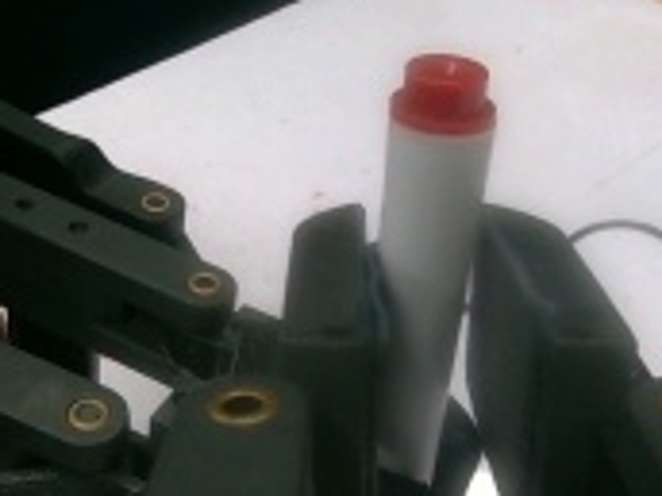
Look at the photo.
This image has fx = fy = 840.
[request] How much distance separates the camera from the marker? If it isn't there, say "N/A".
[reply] ~8.7 centimeters
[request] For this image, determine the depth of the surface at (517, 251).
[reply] ~8.3 centimeters
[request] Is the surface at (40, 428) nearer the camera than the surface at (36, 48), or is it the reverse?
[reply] The surface at (40, 428)
